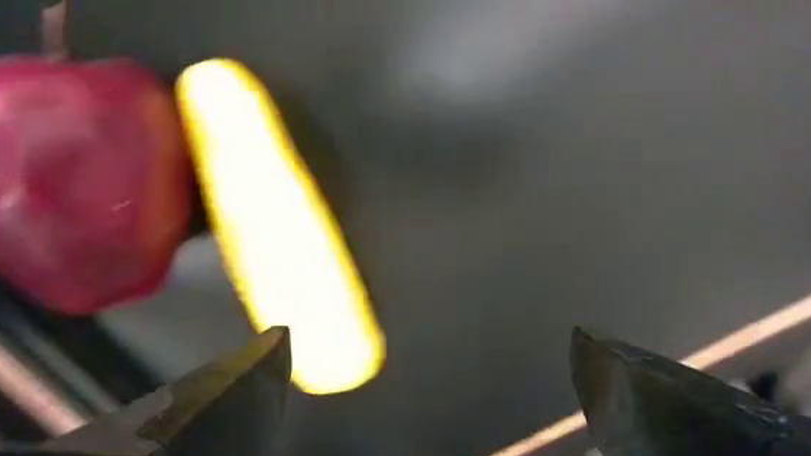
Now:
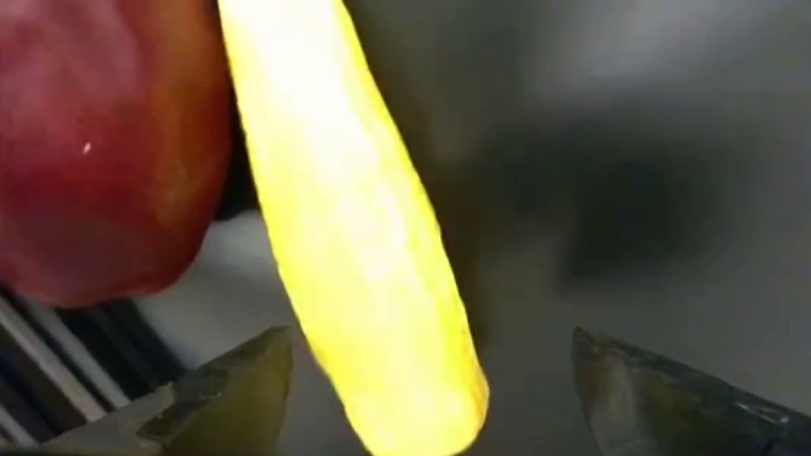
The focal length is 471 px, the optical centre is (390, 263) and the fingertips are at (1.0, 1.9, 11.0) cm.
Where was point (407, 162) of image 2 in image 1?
[320, 197]
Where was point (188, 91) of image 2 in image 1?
[167, 162]
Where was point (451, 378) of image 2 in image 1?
[359, 334]
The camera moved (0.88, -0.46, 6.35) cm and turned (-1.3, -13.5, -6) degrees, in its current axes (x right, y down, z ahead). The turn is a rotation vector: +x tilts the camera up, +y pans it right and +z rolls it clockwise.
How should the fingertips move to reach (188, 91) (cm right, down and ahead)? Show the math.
In image 1: (167, 162)
Lens distortion: small
With the camera's turn undone = (167, 162) rotated by (1.3, 13.5, 6) degrees = (301, 143)
Shift in x = 301 − 188 = 113 px
Pixels from centre = 301 − 390 = -89 px
Depth = (focal length × move right − pixels from centre × move ahead) / shift = (471 × 0.88 − (-89) × 6.35) / 113 = (414.48 − (-565.15)) / 113 = 979.63 / 113 = 8.7 cm
Right of the camera = (x − centre x) × depth / focal length = (188 − 390) × 8.7 / 471 = -3.7 cm
Down from the camera = (y − centre y) × depth / focal length = (91 − 263) × 8.7 / 471 = -3.2 cm
From the fingertips = (right, down, depth) − fingertips = (-3.7, -3.2, 8.7) − (1.0, 1.9, 11.0) = (-4.7, -5.1, -2.3) cm
Between the fingers? no
